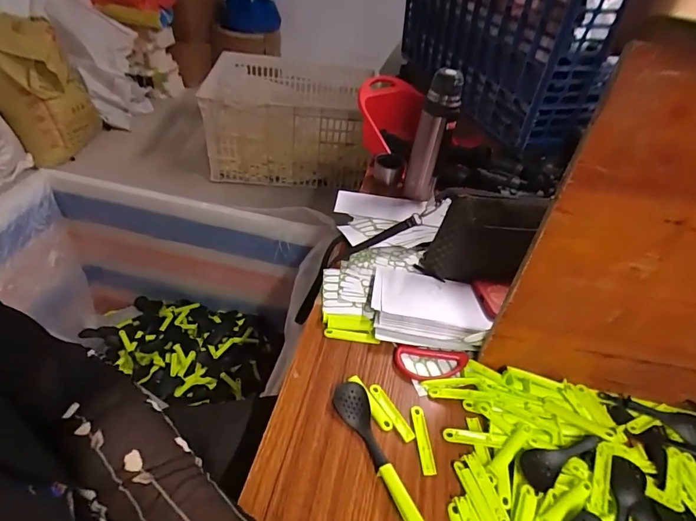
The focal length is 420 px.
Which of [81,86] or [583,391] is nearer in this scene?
[583,391]

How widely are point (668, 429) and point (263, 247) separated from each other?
0.929 m

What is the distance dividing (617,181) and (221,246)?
40.16 inches

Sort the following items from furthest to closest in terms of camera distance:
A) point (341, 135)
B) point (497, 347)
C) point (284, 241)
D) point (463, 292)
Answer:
point (341, 135)
point (284, 241)
point (463, 292)
point (497, 347)

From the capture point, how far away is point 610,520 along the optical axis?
422 millimetres

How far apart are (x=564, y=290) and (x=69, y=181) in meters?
1.264

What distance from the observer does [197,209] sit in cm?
113.1

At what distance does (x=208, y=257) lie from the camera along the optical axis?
125.0 cm

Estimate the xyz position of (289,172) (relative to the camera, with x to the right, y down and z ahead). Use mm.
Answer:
(-301, -449, 2148)

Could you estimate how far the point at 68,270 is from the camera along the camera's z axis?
1.221 metres

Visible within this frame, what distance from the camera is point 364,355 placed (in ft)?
1.825

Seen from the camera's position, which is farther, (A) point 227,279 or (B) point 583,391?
(A) point 227,279

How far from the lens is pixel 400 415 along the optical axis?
0.490 m

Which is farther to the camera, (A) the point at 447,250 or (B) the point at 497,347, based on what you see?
(A) the point at 447,250

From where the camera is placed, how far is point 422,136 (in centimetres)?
81.1

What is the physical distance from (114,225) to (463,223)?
1.048m

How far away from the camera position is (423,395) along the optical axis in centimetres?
52.1

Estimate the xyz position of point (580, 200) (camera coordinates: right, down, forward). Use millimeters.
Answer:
(217, -56, 391)

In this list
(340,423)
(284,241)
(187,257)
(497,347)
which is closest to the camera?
(340,423)

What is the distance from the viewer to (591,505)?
43.3cm

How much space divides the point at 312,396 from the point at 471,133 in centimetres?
91.9

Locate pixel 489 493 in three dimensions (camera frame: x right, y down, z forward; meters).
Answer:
(0.148, 0.242, 0.436)

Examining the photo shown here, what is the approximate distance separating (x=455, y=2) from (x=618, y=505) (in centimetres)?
138.8
